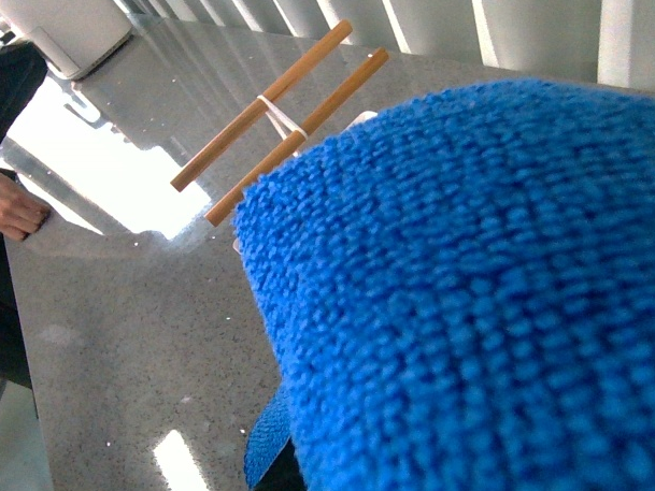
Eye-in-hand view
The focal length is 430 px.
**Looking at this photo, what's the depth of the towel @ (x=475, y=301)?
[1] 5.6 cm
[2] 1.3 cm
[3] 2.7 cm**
[1]

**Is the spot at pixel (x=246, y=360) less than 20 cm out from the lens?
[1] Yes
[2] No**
[2]

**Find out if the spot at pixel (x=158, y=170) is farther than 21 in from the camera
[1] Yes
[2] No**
[1]

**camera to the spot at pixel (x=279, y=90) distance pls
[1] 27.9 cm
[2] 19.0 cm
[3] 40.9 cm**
[3]

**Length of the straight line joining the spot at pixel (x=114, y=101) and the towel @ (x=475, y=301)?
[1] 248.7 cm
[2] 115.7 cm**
[2]

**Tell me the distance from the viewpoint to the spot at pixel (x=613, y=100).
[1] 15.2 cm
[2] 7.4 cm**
[2]

